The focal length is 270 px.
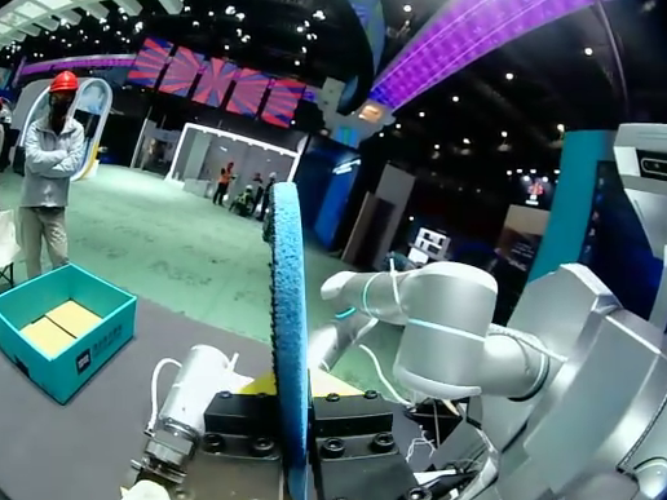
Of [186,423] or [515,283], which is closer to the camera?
[186,423]

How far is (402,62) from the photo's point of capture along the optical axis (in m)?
4.42

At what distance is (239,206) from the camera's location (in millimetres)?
6678

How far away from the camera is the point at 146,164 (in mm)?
6072

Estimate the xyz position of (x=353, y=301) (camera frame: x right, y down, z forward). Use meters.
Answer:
(0.045, 0.113, 0.595)

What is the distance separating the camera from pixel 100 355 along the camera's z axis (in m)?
0.45

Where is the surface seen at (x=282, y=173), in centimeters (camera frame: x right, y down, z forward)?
(-124.9, -191.9, 658.7)

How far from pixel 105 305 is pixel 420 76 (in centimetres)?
599.3

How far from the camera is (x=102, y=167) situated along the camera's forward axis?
550.8 cm

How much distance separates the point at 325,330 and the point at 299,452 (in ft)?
1.96

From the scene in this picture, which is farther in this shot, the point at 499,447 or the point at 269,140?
the point at 269,140

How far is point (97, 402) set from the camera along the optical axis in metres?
0.37

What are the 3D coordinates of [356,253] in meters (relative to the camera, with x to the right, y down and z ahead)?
(0.522, 0.087, 6.323)

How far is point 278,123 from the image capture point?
6.27 meters

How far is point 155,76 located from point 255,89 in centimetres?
273.9

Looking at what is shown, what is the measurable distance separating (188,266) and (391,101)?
5.62 meters

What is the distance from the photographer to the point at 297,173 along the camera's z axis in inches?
256.27

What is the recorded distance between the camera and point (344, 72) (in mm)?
5377

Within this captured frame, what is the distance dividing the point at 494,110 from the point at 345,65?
10.746 ft

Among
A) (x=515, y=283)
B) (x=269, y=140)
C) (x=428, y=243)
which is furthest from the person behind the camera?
(x=269, y=140)

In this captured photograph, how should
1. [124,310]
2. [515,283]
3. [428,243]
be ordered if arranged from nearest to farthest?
1. [124,310]
2. [515,283]
3. [428,243]

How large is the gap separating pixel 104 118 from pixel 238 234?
4.01 metres

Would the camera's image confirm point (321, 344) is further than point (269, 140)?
No
